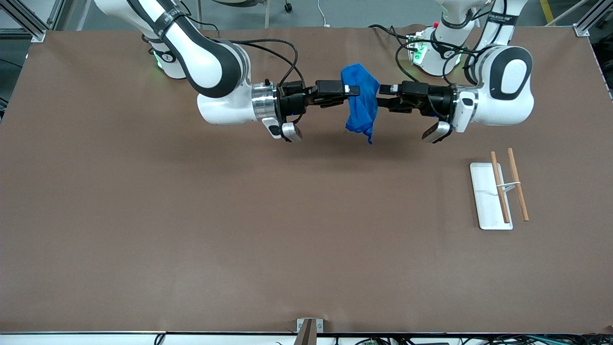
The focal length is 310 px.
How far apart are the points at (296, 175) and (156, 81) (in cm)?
72.5
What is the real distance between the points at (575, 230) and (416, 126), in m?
0.629
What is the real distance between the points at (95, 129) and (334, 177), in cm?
95.5
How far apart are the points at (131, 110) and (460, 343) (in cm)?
144.4
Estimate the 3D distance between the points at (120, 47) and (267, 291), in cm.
121.2
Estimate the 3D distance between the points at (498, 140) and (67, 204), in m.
1.603
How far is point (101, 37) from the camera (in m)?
1.383
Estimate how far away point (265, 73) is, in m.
1.294
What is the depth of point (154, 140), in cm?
120.8
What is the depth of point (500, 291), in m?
0.994
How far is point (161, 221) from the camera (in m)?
1.100
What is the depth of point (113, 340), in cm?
97.5
